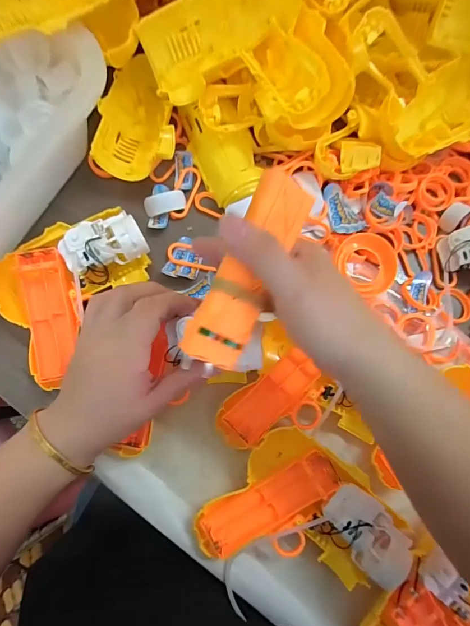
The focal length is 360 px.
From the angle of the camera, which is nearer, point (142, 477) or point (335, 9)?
point (142, 477)

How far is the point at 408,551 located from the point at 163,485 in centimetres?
19.5

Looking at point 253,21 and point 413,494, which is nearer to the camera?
point 413,494

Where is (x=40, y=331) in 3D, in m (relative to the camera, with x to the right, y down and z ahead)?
(-0.164, 0.017, 0.296)

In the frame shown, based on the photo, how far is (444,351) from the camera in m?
0.336

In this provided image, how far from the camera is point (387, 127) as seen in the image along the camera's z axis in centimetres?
32.3

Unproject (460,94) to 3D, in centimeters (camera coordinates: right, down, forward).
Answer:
(21.9, -21.2, 37.1)

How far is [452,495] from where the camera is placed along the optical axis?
193 millimetres

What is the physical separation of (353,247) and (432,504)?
0.221 metres

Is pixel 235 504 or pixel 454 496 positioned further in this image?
pixel 235 504

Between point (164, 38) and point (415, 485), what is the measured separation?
39.4 cm

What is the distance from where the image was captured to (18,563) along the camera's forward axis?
49.7 centimetres

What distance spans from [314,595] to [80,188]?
1.371 feet

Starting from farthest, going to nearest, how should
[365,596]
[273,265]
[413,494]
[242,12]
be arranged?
[242,12] > [365,596] > [413,494] > [273,265]

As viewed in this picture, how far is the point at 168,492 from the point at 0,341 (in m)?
0.201

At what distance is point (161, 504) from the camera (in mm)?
285

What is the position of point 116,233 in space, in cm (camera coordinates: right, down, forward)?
(-9.7, -6.4, 29.5)

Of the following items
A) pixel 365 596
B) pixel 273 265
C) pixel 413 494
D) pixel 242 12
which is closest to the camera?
pixel 273 265

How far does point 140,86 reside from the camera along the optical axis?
36.3 centimetres

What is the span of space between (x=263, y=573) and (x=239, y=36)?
454 millimetres

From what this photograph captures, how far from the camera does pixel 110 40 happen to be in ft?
1.112

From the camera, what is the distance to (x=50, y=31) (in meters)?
0.272

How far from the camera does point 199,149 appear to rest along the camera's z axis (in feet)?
1.163
